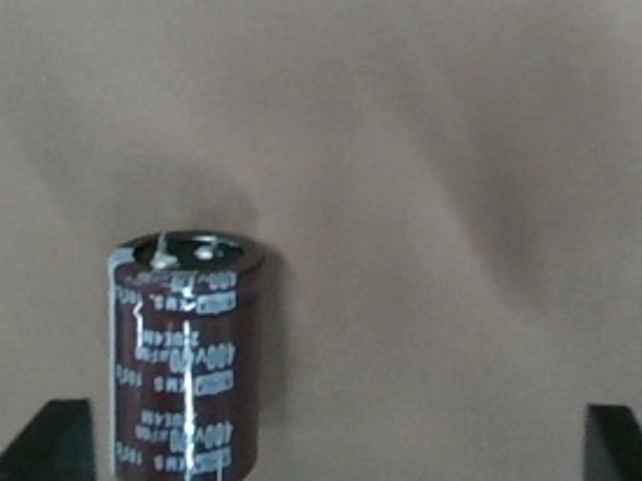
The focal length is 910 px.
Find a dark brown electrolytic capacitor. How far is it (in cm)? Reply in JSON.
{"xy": [187, 288], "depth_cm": 17.1}
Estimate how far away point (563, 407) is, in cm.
18.8
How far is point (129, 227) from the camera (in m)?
0.198
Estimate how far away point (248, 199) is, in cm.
19.2
